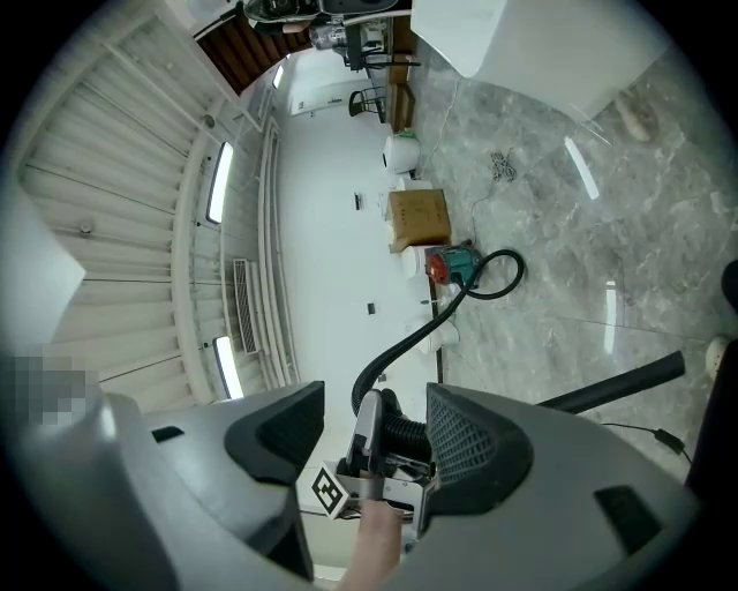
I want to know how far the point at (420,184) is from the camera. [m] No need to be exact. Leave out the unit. 2.02
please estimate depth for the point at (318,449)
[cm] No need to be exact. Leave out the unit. 228
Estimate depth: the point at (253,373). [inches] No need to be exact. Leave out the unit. 85
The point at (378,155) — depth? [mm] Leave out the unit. 2622
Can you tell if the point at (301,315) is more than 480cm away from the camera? No.
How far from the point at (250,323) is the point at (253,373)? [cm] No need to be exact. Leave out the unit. 79
